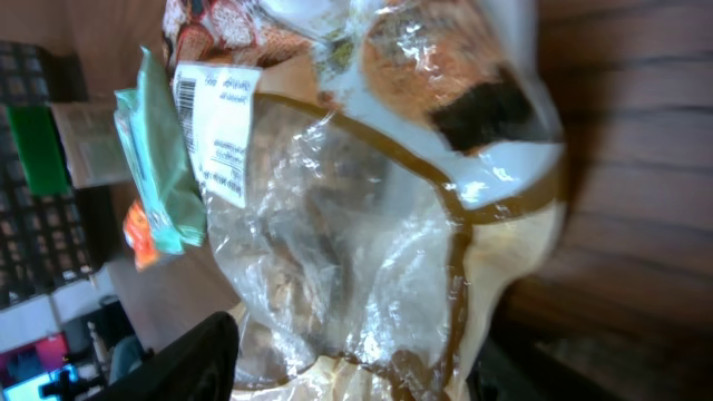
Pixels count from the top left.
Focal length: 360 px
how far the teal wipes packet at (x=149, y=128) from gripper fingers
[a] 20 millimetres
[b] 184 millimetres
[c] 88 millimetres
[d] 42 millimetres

b

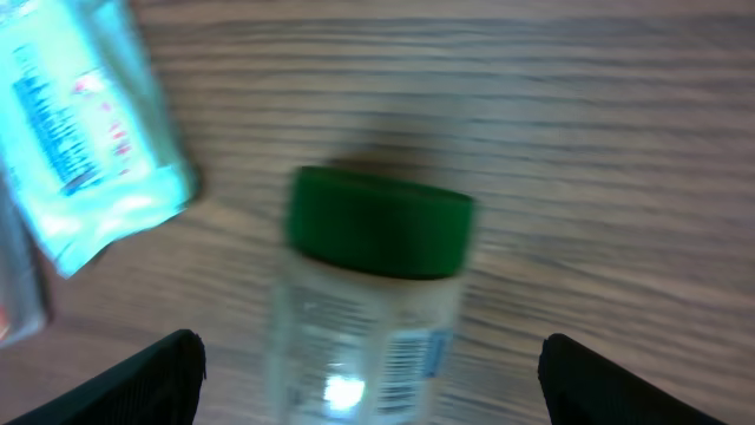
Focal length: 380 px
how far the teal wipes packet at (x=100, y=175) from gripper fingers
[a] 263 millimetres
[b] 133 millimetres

b

